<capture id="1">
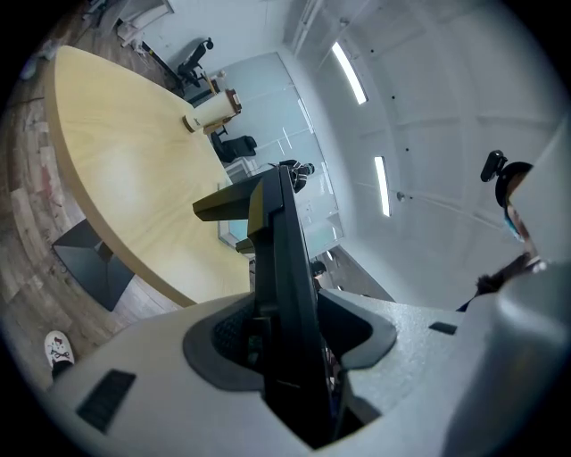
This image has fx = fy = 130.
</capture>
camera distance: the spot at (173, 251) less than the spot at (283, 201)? No.
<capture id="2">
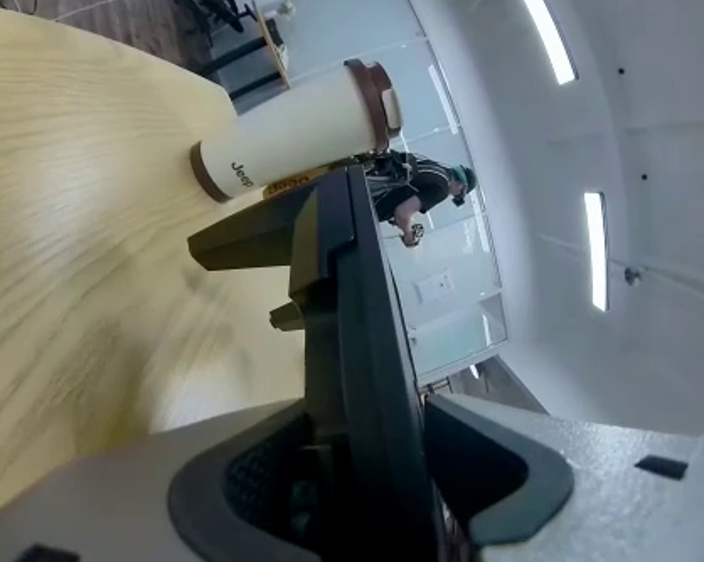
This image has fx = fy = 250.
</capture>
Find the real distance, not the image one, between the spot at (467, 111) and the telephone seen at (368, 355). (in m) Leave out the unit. 3.345
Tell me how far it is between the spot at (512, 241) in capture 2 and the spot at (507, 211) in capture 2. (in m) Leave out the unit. 0.421
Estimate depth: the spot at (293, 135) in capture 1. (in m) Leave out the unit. 2.660
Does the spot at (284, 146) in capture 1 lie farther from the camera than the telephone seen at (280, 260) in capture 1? Yes.
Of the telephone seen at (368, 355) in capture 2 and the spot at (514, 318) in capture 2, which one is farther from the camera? spot at (514, 318) in capture 2
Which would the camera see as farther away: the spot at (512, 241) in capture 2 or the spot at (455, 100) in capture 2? spot at (512, 241) in capture 2
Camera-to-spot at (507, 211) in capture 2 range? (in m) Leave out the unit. 2.846
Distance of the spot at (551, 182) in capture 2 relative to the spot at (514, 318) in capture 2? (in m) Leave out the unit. 2.014
